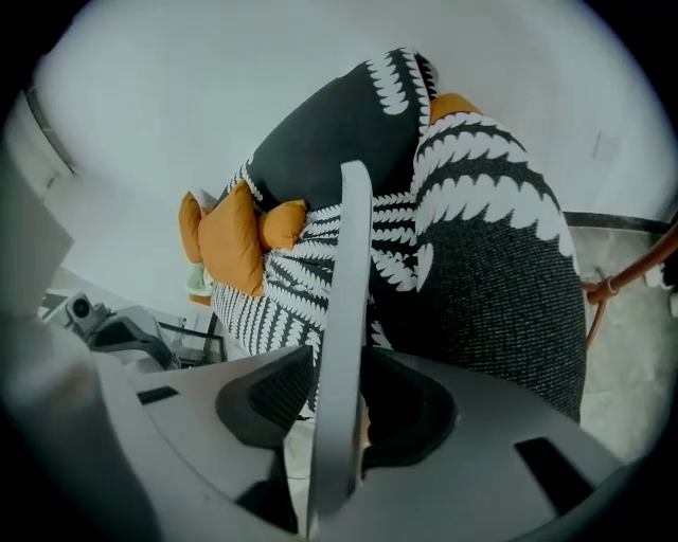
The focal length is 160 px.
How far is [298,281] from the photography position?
1.359 feet

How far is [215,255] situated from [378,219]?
2.194 ft

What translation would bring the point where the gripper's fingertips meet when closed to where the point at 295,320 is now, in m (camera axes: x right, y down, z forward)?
(-0.102, 0.073, 0.291)

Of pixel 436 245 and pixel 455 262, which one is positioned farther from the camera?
pixel 436 245

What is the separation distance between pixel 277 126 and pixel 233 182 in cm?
36.3

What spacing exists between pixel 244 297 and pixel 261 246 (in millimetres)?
272

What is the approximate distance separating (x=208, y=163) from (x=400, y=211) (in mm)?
825

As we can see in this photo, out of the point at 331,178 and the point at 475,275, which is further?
the point at 331,178

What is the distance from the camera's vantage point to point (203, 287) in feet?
3.53

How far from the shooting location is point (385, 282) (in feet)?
0.80

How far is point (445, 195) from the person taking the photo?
0.12 m

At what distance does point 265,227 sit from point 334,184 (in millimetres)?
274

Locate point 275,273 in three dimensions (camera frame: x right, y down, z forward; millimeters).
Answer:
(-197, 7, 496)

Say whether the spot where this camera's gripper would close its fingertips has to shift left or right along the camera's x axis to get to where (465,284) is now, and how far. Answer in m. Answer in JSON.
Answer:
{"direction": "right", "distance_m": 0.088}

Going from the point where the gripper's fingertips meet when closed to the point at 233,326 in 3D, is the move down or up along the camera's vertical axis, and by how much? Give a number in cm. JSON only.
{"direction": "down", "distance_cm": 20.5}

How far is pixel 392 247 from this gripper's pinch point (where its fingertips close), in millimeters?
242

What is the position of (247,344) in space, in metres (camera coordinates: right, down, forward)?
(-0.339, 0.276, 0.529)

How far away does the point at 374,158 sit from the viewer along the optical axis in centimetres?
29.7

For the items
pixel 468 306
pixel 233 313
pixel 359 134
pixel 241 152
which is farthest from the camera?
pixel 233 313

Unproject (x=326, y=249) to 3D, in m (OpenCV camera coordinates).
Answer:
(-0.024, -0.052, 0.366)

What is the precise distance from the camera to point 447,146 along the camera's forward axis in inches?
4.92

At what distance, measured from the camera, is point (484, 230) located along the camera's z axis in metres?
0.08

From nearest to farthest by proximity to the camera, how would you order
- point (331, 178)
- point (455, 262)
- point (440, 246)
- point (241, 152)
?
point (455, 262)
point (440, 246)
point (331, 178)
point (241, 152)

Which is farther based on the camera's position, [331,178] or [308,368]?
[331,178]

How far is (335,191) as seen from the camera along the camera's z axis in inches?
16.54

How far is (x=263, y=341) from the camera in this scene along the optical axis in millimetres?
464

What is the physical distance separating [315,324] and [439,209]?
0.31m
